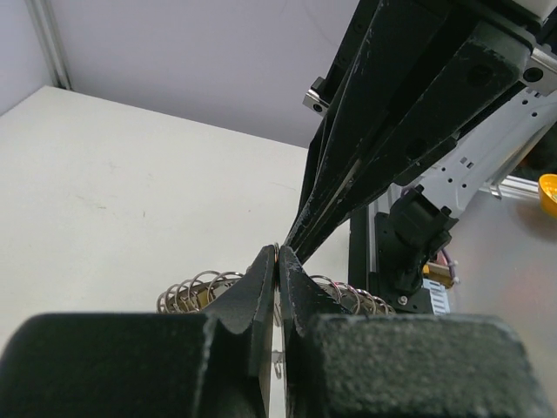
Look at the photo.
How far from the camera would you say the point at (x=197, y=95) is, in cm? Answer in JSON.
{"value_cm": 77.0}
Does the point at (x=452, y=173) fall at a range of less than 20 centimeters from the camera? Answer in JSON.
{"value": false}
Depth to the point at (x=35, y=254), please. Report lengths in cm. Answer in JSON.
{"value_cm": 47.2}
What distance is the point at (x=83, y=291) from the camera at, in cm? Answer in JSON.
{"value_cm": 44.9}
The point at (x=452, y=173) from the point at (x=35, y=254), distance, in cm? Answer in JSON.
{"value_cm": 58.0}
What distance is the point at (x=448, y=193) from the camera at, in cm? Answer in JSON.
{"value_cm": 45.0}
